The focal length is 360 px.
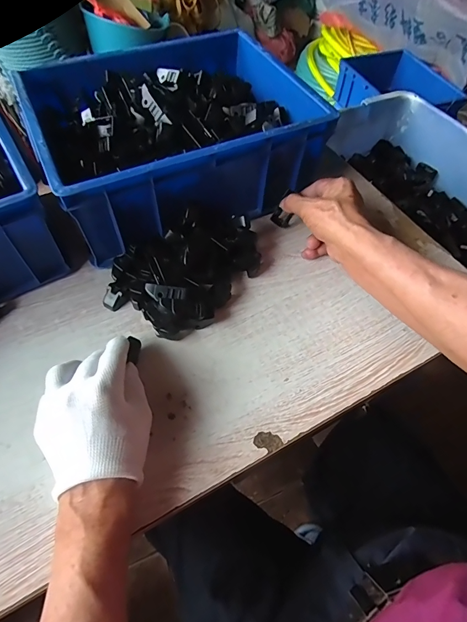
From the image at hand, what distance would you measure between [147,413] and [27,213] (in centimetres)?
23.1

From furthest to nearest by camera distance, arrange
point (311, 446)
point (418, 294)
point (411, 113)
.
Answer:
point (311, 446), point (411, 113), point (418, 294)

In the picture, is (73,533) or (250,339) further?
(250,339)

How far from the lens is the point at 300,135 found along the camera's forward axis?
1.413 feet

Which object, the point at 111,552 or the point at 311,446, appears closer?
the point at 111,552

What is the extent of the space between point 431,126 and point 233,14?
1629mm

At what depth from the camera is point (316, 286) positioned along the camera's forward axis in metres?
0.453

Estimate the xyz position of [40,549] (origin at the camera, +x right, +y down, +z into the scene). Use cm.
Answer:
(-16.0, 19.8, 30.1)

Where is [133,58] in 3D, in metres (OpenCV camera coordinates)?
(-0.139, -0.349, 0.498)

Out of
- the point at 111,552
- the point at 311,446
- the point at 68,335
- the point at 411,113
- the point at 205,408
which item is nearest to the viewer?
the point at 111,552

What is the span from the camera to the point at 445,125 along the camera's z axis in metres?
0.776

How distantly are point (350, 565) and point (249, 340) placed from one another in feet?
0.793

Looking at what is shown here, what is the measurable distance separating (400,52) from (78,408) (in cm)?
146.5

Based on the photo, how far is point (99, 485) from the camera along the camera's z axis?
11.21 inches

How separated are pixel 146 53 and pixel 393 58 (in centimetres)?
106.5

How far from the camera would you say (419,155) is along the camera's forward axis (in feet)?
2.800

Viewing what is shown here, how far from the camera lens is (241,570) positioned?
16.79 inches

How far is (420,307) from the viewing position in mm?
337

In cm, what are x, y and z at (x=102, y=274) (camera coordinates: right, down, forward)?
(-16.5, -4.6, 45.4)

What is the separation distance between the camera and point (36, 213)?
0.366m

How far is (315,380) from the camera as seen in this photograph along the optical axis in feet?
1.278

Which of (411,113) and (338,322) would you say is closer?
(338,322)

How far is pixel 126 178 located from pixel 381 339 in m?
0.329
